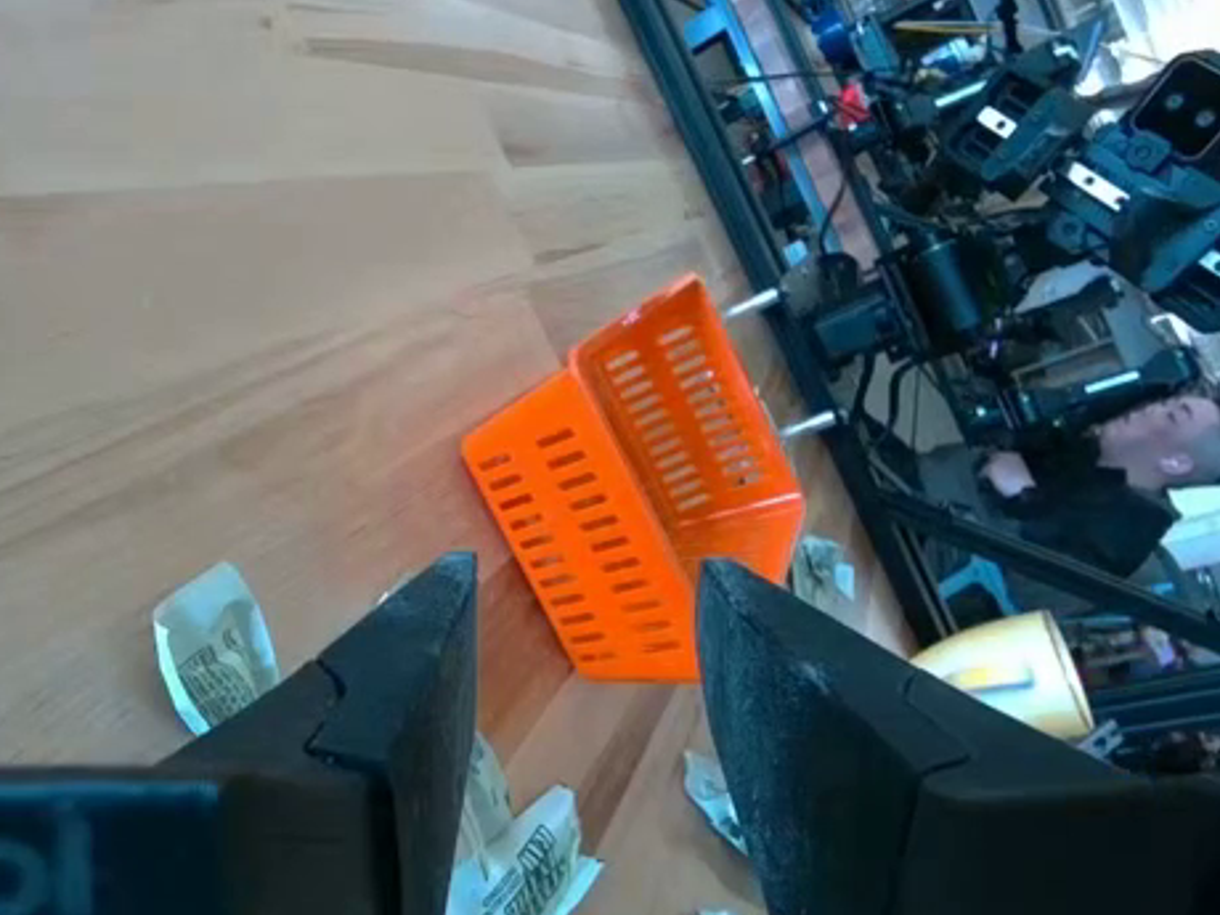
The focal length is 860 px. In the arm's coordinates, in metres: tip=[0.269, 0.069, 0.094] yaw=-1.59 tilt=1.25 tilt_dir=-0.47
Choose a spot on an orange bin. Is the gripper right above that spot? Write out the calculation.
Orange bin: pixel (600, 523)
Spot straight below the gripper: (134, 770)
Error right in the picture: about 0.095 m
Error up in the picture: about 0.088 m
Picture right, in the arm's axes = (cos(yaw), sin(yaw)) = (cos(-1.59), sin(-1.59)) = (-0.019, -1.000)
Picture up, in the arm's axes = (-sin(yaw), cos(yaw)) = (1.000, -0.019)
Move = error right * picture right + error up * picture up = 0.095 * (-0.019, -1.000) + 0.088 * (1.000, -0.019) = (0.086, -0.097) m
Goal = tip + move = (0.269, 0.069) + (0.086, -0.097) = (0.355, -0.028) m
Distance to move = sqrt(0.086^2 + (-0.097)^2) = 0.130 m
Lined up (within 0.02 m)? 0.130 >= 0.02, so no
